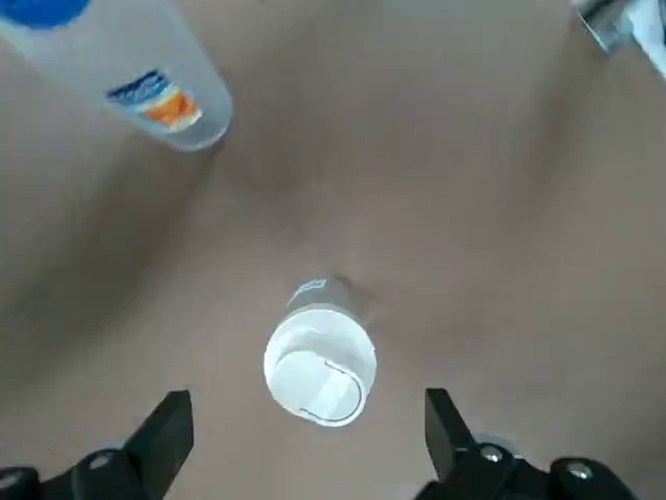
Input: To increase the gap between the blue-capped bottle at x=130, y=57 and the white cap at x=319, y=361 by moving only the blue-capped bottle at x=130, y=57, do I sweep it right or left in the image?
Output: left
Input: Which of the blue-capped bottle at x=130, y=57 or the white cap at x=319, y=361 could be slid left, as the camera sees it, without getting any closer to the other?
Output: the blue-capped bottle
